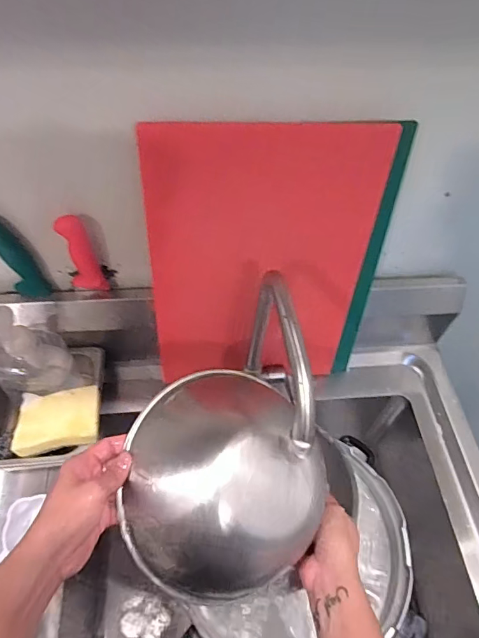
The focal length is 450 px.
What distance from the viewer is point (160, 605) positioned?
72.5cm

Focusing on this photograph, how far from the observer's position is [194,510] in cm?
39.3

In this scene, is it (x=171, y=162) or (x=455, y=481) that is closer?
(x=171, y=162)

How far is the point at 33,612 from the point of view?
1.129 feet

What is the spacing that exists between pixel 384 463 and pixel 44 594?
63.9cm

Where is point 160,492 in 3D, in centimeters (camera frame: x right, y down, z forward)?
(-7.0, 15.5, 40.3)

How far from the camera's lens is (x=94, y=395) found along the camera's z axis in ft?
1.898

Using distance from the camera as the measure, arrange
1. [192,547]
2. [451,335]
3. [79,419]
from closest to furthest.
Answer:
[192,547]
[79,419]
[451,335]

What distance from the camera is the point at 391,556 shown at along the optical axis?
614mm

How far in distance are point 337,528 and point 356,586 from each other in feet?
0.169

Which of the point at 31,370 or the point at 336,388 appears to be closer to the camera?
the point at 31,370

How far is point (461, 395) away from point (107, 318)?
1265mm

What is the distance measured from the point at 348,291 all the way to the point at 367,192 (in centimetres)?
13.8

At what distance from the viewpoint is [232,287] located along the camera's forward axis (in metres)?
0.583

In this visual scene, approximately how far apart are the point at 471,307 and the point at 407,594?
0.978 meters

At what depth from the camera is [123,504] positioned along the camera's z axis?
430 millimetres

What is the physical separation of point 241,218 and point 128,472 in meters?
0.302

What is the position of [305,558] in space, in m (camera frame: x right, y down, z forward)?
(0.067, 0.244, 0.461)

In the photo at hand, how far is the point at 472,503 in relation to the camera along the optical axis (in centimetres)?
61.7

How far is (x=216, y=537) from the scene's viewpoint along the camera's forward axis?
386 mm

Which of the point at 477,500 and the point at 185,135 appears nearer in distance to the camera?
the point at 185,135

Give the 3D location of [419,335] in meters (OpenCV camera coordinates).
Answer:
(0.303, 0.028, 0.763)

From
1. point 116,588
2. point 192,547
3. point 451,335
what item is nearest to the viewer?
point 192,547
